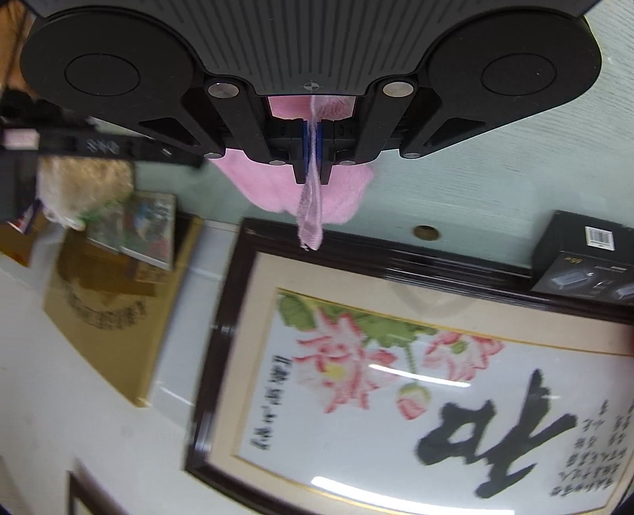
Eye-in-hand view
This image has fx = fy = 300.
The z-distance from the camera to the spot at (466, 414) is 0.292 m.
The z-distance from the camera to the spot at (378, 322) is 0.363 m.
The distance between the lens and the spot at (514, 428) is 0.261 m.
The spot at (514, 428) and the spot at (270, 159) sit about 0.420 m from each other.
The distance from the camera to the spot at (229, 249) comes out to 0.545 m.
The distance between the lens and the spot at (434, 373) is 0.323 m.
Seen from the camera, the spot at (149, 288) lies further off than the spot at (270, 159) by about 0.407 m.
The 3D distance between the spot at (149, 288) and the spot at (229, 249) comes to 0.179 m.
